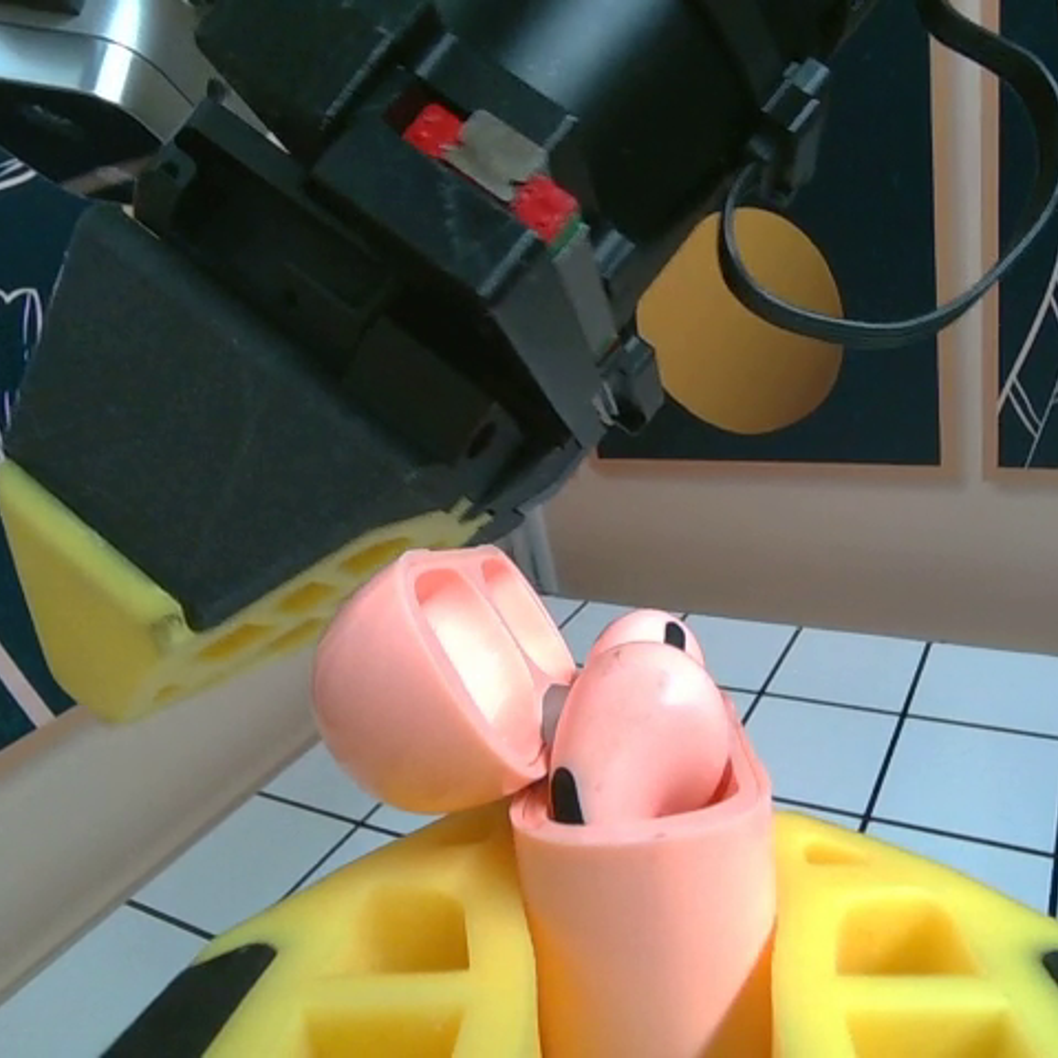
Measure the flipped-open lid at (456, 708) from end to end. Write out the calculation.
True size ≈ 2.1 cm
Edge pixels: (376, 576), (508, 795)
Apparent size = √((508 − 376)² + (795 − 576)²) = 256 px
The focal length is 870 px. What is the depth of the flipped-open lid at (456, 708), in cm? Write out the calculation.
Distance from the camera = focal length × true size ÷ apparent size = 870 × 2.1 ÷ 256 = 7.1 cm
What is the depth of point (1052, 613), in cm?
67.4
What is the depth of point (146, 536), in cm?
10.9
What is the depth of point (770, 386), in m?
0.707
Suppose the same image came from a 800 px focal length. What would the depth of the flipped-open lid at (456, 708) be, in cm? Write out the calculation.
Distance from the camera = focal length × true size ÷ apparent size = 800 × 2.1 ÷ 256 = 6.6 cm
